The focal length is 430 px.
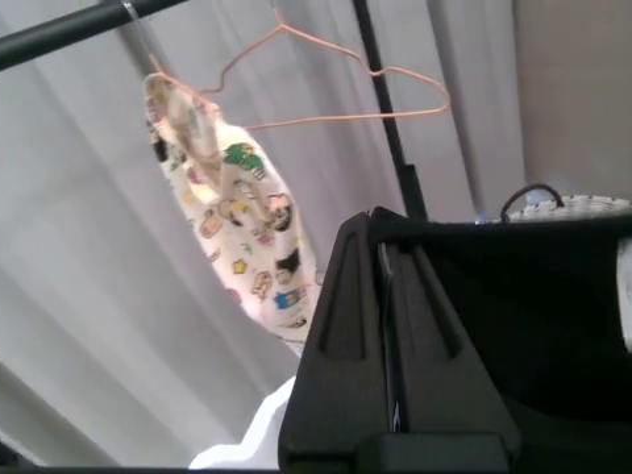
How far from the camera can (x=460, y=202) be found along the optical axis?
52.71 inches

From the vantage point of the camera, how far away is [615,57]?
48.35 inches

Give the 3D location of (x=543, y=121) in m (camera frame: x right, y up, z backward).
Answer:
(0.835, 0.422, -1.515)

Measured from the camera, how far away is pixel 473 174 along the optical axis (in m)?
1.351

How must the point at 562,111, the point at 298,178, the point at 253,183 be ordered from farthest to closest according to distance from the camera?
the point at 562,111 > the point at 298,178 > the point at 253,183

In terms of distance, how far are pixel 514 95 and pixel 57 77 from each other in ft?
4.255

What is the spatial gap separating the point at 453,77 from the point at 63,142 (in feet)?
3.145

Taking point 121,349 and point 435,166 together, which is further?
point 435,166

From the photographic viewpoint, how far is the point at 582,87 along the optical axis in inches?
52.98

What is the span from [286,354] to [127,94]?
0.738 m

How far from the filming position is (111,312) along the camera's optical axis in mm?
878

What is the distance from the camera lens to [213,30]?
2.650ft

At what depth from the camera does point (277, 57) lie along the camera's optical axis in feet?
2.924

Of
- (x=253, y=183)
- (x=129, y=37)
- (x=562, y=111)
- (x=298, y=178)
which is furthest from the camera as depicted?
(x=562, y=111)

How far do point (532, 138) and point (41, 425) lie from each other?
1741 mm

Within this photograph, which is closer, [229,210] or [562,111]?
[229,210]

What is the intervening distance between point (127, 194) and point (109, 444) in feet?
1.908

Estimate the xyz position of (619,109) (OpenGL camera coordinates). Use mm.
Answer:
(965, 404, -1294)

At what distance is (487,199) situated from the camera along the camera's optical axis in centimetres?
145.9

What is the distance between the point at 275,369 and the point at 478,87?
1.011 m

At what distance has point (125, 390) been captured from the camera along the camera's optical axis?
3.103 feet

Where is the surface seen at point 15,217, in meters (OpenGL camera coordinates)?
(-0.513, 0.032, -0.744)

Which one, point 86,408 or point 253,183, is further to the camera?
point 86,408
